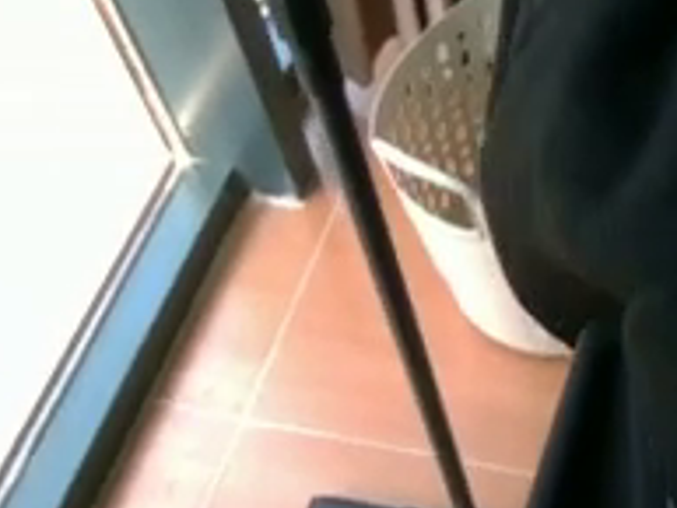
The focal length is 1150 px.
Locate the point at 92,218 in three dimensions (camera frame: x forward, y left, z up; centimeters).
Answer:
(157.0, 29.7, 4.0)

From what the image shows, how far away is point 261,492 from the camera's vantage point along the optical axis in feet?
4.623

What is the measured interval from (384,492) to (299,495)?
0.102 metres

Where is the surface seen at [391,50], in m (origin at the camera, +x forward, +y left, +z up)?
(1.664, -0.082, 0.283)

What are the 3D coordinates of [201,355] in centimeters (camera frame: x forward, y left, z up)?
(156.2, 16.9, -13.5)

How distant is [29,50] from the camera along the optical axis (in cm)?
144.9

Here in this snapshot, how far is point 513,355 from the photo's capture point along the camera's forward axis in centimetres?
144.2

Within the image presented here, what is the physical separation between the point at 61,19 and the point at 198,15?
0.154 m

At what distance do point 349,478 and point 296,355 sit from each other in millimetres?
204

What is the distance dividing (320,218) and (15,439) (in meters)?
0.491

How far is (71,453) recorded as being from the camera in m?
1.446

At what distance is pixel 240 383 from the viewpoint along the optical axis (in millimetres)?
1519

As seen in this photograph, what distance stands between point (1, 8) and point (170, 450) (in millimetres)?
536

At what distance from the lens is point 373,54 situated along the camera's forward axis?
5.497 feet

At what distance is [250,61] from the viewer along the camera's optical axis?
154.2 cm

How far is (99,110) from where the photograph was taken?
5.152 feet

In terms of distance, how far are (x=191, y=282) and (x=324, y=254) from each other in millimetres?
178

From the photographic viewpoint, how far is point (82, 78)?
1532 millimetres
